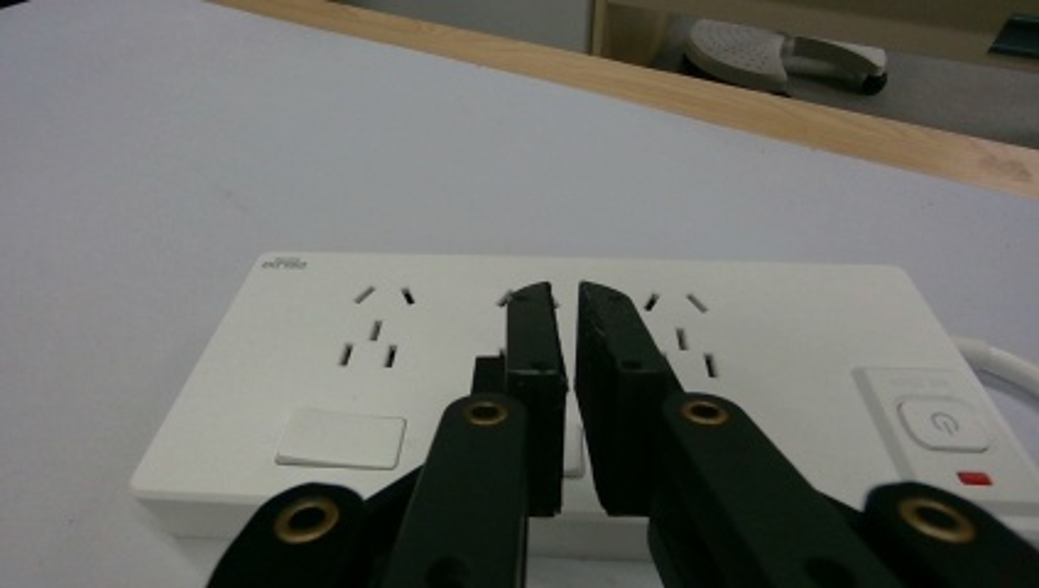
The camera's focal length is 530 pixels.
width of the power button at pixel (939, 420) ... 1.8 centimeters
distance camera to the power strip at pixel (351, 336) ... 15.3 centimeters
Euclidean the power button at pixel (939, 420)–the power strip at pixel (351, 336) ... 15.3 centimeters
